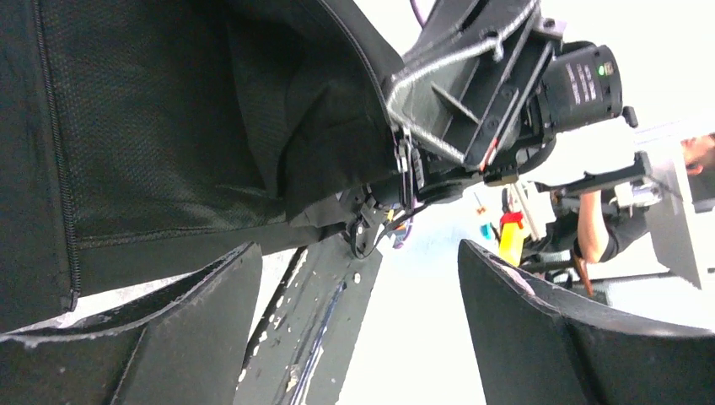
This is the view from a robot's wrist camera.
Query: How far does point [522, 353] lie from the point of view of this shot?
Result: 8.9cm.
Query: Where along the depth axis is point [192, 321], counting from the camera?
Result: 8.8cm.
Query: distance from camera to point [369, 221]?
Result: 45.2cm.
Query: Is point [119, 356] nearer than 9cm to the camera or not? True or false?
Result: True.
